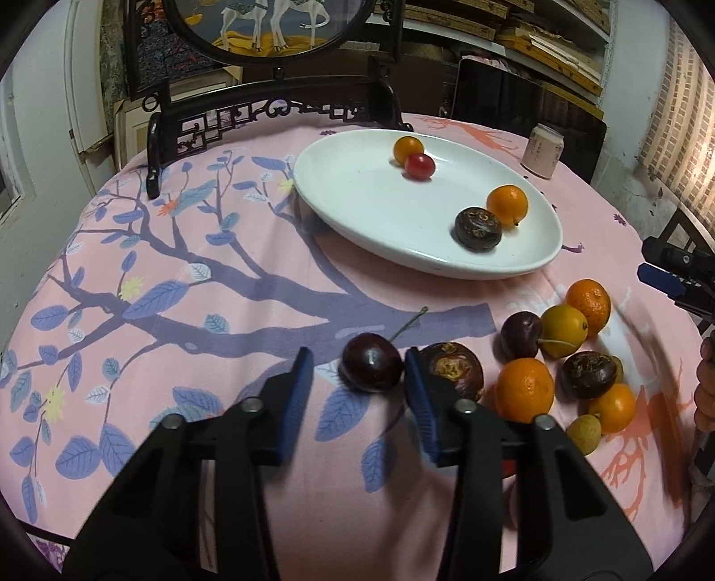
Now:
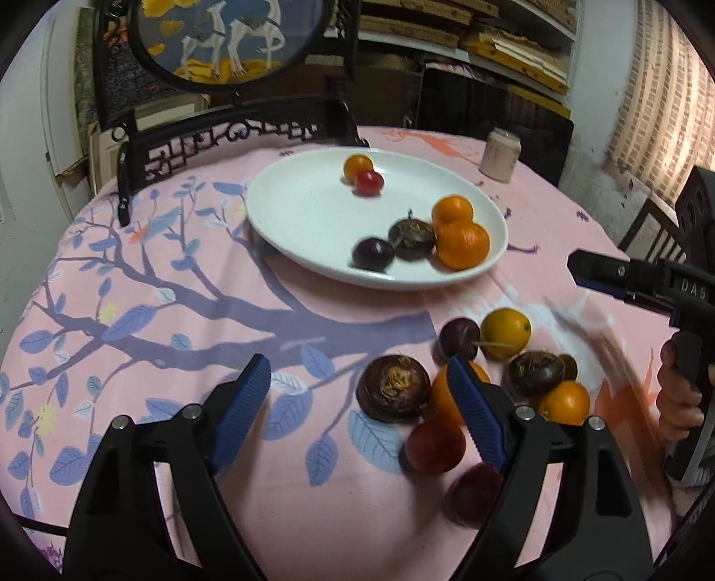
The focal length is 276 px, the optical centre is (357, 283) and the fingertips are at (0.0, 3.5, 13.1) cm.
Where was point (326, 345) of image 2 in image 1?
[385, 334]
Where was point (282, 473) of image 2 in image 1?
[334, 477]
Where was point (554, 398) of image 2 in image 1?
[606, 401]
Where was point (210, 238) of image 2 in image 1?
[250, 213]
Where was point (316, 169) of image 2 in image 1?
[364, 149]
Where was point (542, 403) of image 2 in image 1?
[594, 405]
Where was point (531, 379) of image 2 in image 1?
[589, 379]
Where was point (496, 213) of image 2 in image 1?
[549, 208]
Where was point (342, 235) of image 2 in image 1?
[397, 218]
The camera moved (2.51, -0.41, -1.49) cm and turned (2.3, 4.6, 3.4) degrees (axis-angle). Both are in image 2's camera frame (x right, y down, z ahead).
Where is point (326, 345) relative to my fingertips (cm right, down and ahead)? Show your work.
In image 1: (385, 334)
Lens distortion: small
Without the rotation = (385, 334) rotated by (-2.3, -4.6, -3.4) degrees = (366, 344)
Parallax in x = 366 − 326 = 40 px
Pixels from centre = 366 − 357 = 9 px
Depth = (focal length × move right − pixels from centre × move ahead) ÷ parallax = (276 × 2.51 − 9 × (-1.49)) ÷ 40 = (692.76 − (-13.41)) ÷ 40 = 706.17 ÷ 40 = 17.7 cm
Right of the camera = (x − centre x) × depth ÷ focal length = (326 − 357) × 17.7 ÷ 276 = -2.0 cm
Down from the camera = (y − centre y) × depth ÷ focal length = (345 − 283) × 17.7 ÷ 276 = 4.0 cm
From the fingertips = (right, down, depth) − fingertips = (-2.0, 4.0, 17.7) − (0.0, 3.5, 13.1) = (-2.0, 0.5, 4.6) cm
Between the fingers? no
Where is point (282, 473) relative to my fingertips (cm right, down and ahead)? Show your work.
In image 1: (334, 477)
Lens distortion: too large to triangulate
Estimated depth ≈ 11.1 cm
Right of the camera ≈ -3.8 cm
Down from the camera ≈ 9.6 cm
From the fingertips = (right, down, depth) − fingertips = (-3.8, 9.6, 11.1) − (0.0, 3.5, 13.1) = (-3.8, 6.1, -2.0) cm
Between the fingers? no
